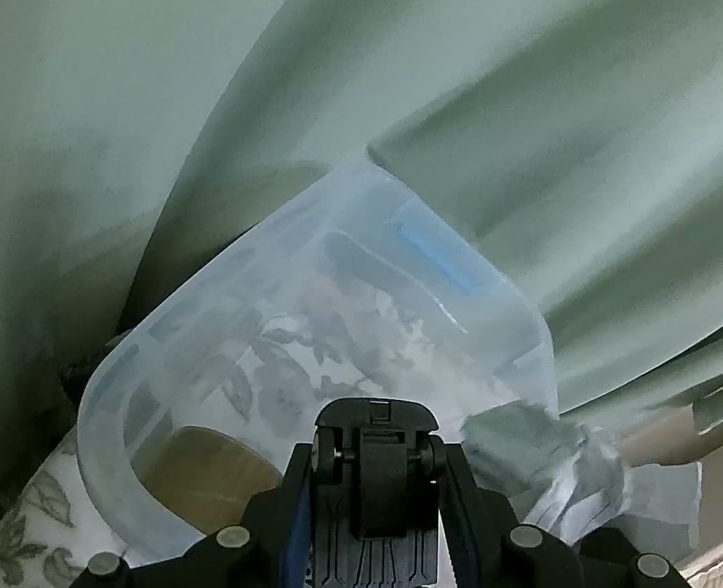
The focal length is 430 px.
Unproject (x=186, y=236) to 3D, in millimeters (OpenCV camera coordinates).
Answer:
(-190, -65, 442)

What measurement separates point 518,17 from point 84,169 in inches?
14.09

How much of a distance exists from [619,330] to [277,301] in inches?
14.50

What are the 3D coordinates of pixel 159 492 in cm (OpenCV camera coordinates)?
(-10.0, 9.4, 17.9)

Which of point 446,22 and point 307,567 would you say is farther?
point 446,22

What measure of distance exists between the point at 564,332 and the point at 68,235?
50.7cm

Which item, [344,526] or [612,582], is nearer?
[612,582]

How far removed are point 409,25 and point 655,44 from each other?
21.3cm

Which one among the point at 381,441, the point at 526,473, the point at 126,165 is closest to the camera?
the point at 381,441

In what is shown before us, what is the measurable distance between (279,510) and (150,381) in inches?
2.92

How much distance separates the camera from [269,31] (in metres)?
0.311

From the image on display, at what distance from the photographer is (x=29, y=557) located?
0.504 ft

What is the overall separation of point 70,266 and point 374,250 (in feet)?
0.842

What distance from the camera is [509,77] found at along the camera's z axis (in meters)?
0.354

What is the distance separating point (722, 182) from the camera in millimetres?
331

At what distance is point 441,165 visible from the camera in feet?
1.378

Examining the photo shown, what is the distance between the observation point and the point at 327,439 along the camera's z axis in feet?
0.337

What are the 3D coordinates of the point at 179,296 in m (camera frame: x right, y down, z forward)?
(-0.065, 0.000, 0.145)

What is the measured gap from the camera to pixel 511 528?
78 mm

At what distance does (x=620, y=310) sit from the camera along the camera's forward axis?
0.417 metres

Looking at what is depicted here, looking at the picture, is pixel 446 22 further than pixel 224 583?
Yes

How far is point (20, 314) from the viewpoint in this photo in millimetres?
273

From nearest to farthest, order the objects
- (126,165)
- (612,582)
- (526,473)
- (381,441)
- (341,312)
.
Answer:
(612,582)
(381,441)
(526,473)
(126,165)
(341,312)
